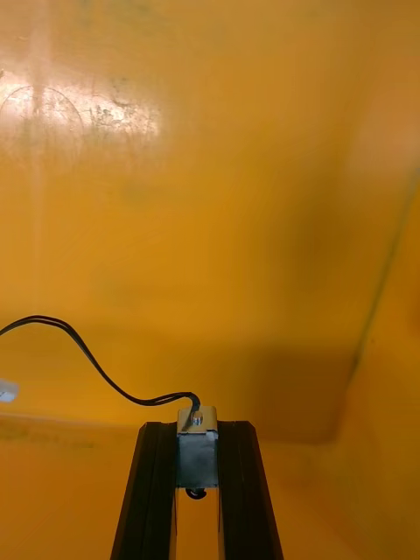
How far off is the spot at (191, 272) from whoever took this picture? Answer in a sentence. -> I'd estimate 15 cm.
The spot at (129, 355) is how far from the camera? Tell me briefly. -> Somewhere near 16 cm.
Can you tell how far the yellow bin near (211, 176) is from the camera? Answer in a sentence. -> I'd say 14 cm.
